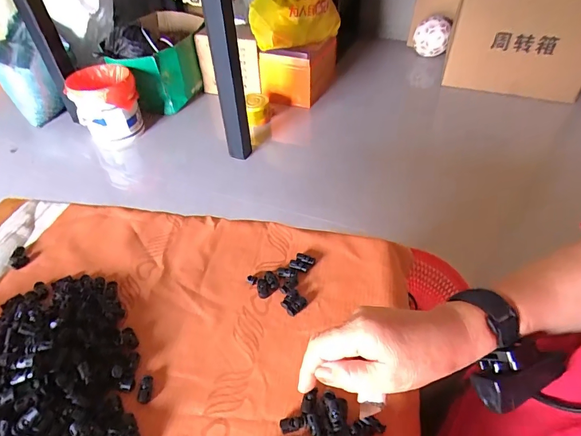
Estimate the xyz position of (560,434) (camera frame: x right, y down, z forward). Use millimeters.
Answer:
(206, 165, 287)

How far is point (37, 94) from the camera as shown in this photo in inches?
68.53

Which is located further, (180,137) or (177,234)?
(180,137)

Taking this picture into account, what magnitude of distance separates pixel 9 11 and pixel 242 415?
229.8cm

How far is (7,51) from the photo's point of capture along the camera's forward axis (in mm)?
1715

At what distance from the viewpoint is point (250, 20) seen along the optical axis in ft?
5.581

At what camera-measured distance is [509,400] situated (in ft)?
0.999

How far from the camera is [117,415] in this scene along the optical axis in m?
0.391

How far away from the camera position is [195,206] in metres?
2.081

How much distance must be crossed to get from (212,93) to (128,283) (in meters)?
1.645

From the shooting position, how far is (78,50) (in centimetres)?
183.7

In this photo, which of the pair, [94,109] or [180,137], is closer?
[94,109]

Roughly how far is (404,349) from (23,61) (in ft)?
6.689

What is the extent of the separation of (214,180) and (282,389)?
1.776 metres

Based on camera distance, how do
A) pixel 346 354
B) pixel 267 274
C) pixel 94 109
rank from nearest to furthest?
pixel 346 354 < pixel 267 274 < pixel 94 109

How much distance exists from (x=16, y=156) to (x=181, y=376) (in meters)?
1.842

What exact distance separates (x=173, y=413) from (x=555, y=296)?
38.4 cm

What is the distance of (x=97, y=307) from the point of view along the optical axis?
0.477 metres

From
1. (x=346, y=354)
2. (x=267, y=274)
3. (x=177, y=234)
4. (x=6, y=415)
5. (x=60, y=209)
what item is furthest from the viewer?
(x=60, y=209)

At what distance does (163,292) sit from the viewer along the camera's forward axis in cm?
50.8

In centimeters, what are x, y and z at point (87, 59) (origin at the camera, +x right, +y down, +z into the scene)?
(-101.5, -79.2, 188.2)

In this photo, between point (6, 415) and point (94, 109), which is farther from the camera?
point (94, 109)

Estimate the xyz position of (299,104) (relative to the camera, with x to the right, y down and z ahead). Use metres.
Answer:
(0.051, -0.616, 2.050)
